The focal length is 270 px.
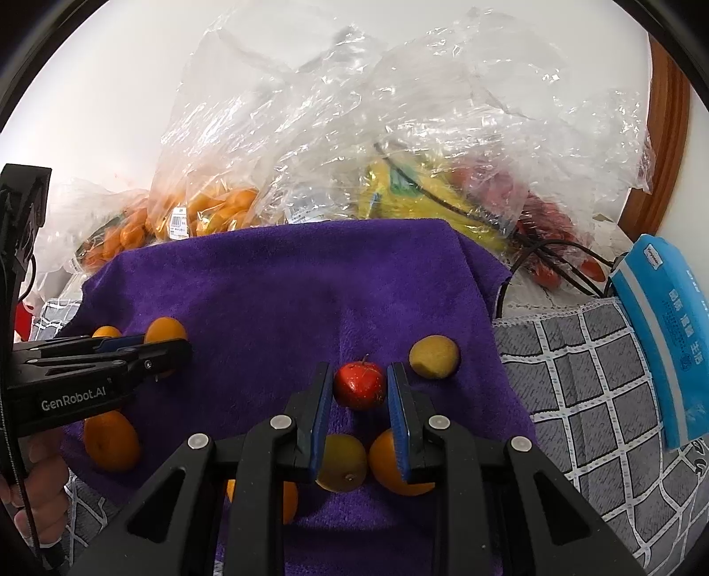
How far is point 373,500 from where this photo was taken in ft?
0.33

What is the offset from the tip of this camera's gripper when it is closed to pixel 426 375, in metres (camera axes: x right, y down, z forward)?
(0.033, 0.002, 0.005)

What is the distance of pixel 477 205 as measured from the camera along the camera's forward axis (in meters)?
0.19

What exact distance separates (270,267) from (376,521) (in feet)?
0.60

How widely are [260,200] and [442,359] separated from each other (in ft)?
0.68

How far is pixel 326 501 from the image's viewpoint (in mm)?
102

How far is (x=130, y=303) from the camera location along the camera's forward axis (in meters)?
0.20

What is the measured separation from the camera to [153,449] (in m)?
0.12

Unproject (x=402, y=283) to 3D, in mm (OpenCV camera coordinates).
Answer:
(29, -12, 182)

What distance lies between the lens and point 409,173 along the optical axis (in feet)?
0.64

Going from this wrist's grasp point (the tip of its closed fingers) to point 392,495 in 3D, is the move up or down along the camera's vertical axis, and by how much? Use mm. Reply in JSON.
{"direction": "down", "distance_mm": 52}

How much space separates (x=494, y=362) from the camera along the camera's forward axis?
11.1 cm

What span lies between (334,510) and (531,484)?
91 mm

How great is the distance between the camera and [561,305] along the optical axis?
0.540ft

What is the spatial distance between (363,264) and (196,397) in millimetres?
145

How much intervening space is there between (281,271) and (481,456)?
18.0 centimetres

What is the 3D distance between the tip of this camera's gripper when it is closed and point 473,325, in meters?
0.06

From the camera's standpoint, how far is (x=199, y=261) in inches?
8.06

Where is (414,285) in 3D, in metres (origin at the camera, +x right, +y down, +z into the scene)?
(0.036, -0.011, 0.177)

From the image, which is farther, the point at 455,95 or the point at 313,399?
the point at 455,95

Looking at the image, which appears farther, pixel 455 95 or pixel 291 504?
pixel 455 95

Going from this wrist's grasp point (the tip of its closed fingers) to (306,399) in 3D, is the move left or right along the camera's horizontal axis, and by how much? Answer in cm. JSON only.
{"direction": "left", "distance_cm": 2.0}

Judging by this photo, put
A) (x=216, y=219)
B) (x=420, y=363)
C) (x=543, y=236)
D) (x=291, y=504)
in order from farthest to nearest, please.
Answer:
(x=216, y=219)
(x=543, y=236)
(x=420, y=363)
(x=291, y=504)

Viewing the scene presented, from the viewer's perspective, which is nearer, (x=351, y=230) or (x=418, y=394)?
(x=418, y=394)

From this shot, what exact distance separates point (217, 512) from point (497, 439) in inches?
3.99

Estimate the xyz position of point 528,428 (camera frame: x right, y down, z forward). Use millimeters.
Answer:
(67, 51, 85)

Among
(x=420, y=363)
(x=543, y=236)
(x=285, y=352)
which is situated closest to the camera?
(x=420, y=363)
